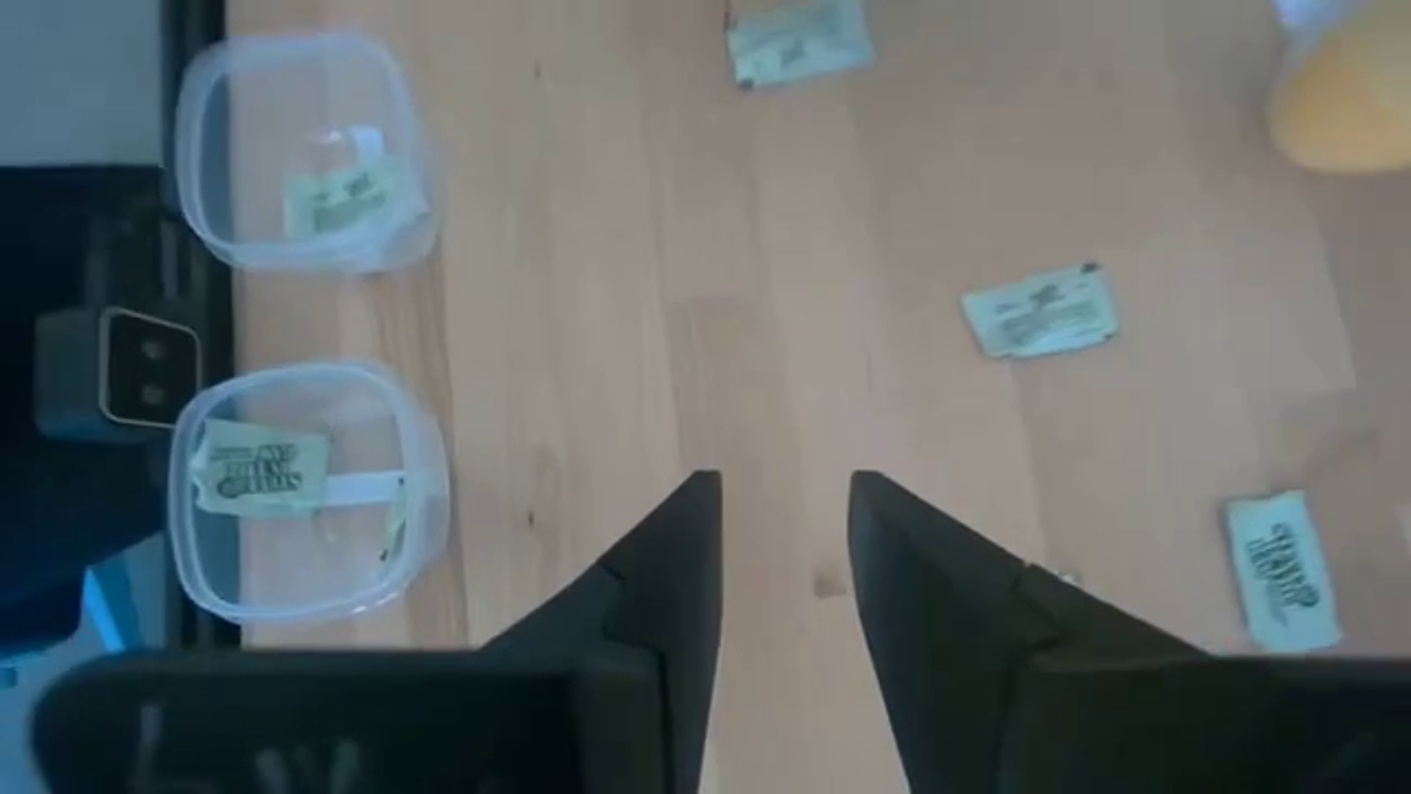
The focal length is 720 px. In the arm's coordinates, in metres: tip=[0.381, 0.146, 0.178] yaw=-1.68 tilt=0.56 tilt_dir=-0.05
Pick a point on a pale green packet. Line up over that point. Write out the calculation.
Pale green packet: at (256, 464)
Where the gripper would land: (751, 530)
Offset right in the picture ≈ -0.180 m
Offset up in the picture ≈ 0.023 m
Picture right, in the arm's axes = (cos(yaw), sin(yaw)) = (cos(-1.68), sin(-1.68)) = (-0.109, -0.994)
Picture up, in the arm's axes = (-sin(yaw), cos(yaw)) = (0.994, -0.109)
Move = offset right * picture right + offset up * picture up = -0.180 * (-0.109, -0.994) + 0.023 * (0.994, -0.109) = (0.042, 0.176) m
Goal = tip + move = (0.381, 0.146) + (0.042, 0.176) = (0.423, 0.322) m
Distance to move = sqrt(0.042^2 + 0.176^2) = 0.181 m
Lined up to begin with (within 0.02 m)? 0.181 >= 0.02, so no
